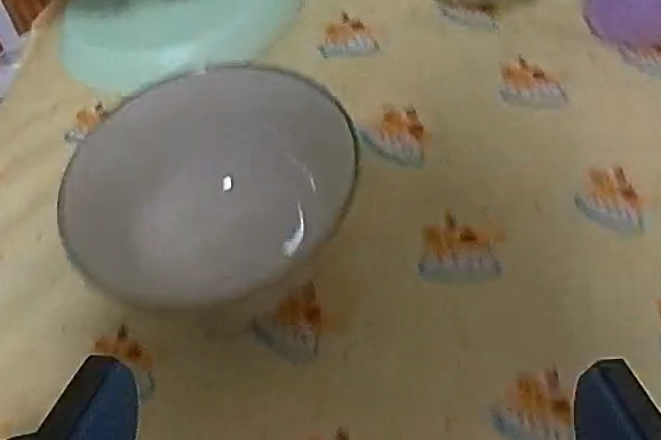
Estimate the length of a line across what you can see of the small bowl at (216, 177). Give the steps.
True size ≈ 12.7 cm
Edge pixels: (58, 226), (358, 151)
Size in the image = sqrt((358 - 58)^2 + (226 - 151)^2) = 309 px
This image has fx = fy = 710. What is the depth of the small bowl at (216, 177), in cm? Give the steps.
Depth = focal length * true size / size in the image = 710 * 12.7 / 309 = 29.2 cm
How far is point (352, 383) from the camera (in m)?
0.287
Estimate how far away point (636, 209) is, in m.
0.325
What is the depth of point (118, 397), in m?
0.106
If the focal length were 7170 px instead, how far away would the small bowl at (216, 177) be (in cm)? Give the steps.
Depth = focal length * true size / size in the image = 7170 * 12.7 / 309 = 294.7 cm
